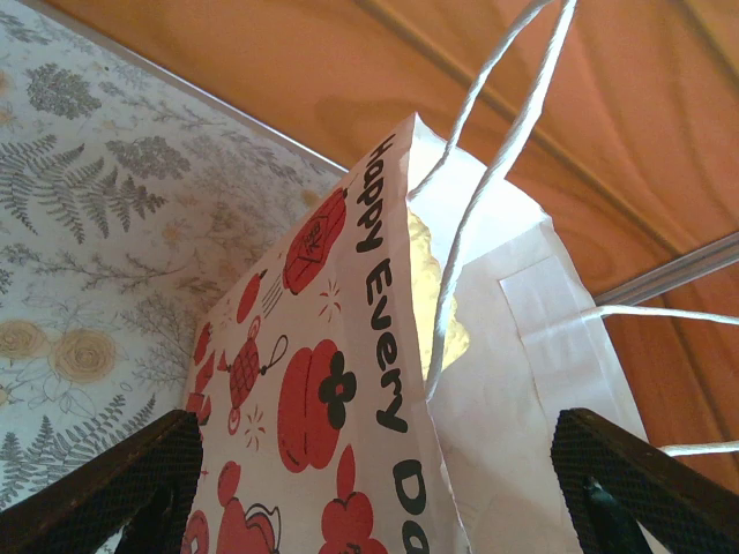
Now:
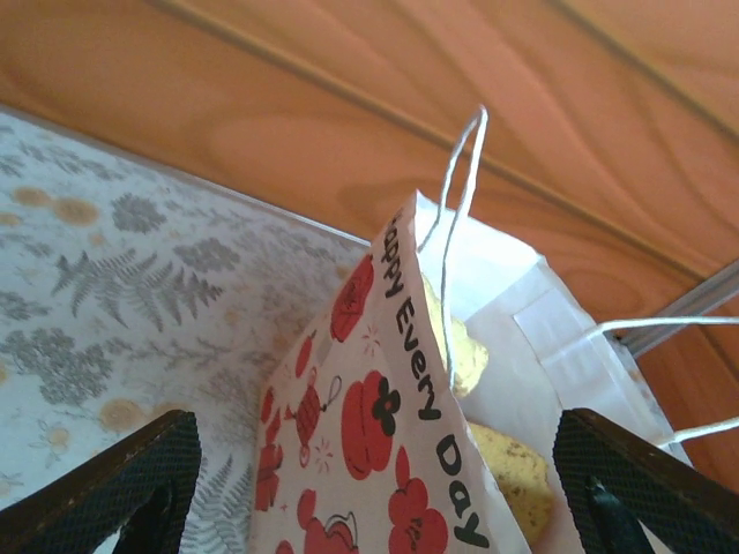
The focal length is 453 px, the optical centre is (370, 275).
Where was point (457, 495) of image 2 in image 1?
[413, 541]
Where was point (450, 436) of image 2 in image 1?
[416, 463]
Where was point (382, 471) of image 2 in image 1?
[321, 470]
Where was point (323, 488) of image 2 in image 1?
[250, 467]
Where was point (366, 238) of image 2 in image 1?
[342, 163]
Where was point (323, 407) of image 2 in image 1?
[262, 370]
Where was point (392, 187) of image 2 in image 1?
[377, 107]
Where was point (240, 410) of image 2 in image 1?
[171, 344]
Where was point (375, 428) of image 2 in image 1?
[320, 413]
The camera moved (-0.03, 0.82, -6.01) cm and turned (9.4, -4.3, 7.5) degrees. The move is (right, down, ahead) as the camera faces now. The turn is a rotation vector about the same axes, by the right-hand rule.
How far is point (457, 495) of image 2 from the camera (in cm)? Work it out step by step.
Same point in image 1: (413, 541)
Lens distortion: small
Corrected for the turn = (413, 541) rotated by (-9.4, 4.3, -7.5) degrees = (500, 646)
Parallax in y = 646 - 495 = 151 px
Pixels from centre = 646 - 275 = 371 px
Depth = (focal length * move down - pixels from centre * move ahead) / parallax = (453 * 0.82 - 371 * (-6.01)) / 151 = (371.46 - (-2229.71)) / 151 = 2601.17 / 151 = 17.2 cm
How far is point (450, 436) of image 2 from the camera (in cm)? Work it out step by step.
Same point in image 1: (416, 463)
Lens distortion: small
Corrected for the turn = (416, 463) rotated by (-9.4, 4.3, -7.5) degrees = (488, 549)
Parallax in y = 549 - 436 = 113 px
Pixels from centre = 549 - 275 = 274 px
Depth = (focal length * move down - pixels from centre * move ahead) / parallax = (453 * 0.82 - 274 * (-6.01)) / 113 = (371.46 - (-1646.74)) / 113 = 2018.2 / 113 = 17.9 cm
